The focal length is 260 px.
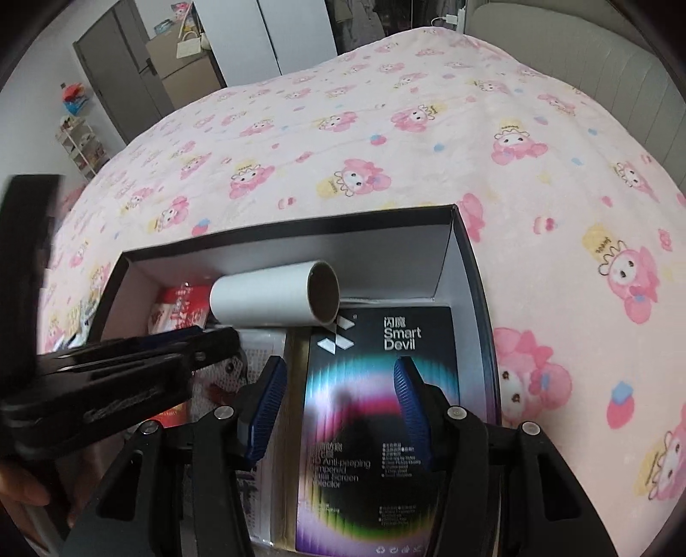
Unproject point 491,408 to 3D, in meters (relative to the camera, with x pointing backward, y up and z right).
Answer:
(-0.096, -0.051, 0.068)

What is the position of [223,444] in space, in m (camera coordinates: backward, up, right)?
(-0.062, -0.044, -0.034)

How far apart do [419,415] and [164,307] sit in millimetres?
262

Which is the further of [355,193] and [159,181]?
[159,181]

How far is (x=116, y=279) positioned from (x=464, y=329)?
298mm

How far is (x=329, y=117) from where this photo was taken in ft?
1.460

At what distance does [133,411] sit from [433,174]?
1.132 ft

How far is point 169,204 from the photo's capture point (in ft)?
1.290

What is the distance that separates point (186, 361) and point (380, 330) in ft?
0.411

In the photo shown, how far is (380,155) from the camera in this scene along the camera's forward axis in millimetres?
339

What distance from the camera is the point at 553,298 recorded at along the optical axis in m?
0.159

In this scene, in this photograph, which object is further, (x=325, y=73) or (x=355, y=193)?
(x=325, y=73)

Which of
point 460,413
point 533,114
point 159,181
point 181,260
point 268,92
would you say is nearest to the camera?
point 460,413

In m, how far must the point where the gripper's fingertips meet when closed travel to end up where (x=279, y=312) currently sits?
0.063

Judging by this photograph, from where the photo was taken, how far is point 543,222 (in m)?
0.188

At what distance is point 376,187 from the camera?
1.016 feet

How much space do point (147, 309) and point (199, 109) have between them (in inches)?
37.31

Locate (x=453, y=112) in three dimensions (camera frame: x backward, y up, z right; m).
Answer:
(-0.319, 0.286, 0.182)

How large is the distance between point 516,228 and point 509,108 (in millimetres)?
268

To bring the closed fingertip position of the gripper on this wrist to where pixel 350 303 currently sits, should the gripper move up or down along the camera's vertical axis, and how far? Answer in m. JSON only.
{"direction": "up", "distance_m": 0.028}

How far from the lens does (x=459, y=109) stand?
31.7 cm

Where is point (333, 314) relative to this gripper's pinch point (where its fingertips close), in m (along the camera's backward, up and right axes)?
(-0.058, 0.022, -0.005)

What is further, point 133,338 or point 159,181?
point 159,181

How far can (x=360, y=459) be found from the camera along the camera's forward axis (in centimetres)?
14.2

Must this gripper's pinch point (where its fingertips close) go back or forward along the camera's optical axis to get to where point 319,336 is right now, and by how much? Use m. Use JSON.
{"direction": "forward", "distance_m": 0.058}

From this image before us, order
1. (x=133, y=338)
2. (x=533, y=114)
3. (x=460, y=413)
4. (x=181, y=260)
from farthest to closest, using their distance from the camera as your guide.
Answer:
(x=533, y=114)
(x=181, y=260)
(x=133, y=338)
(x=460, y=413)

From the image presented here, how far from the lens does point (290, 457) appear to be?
0.501ft
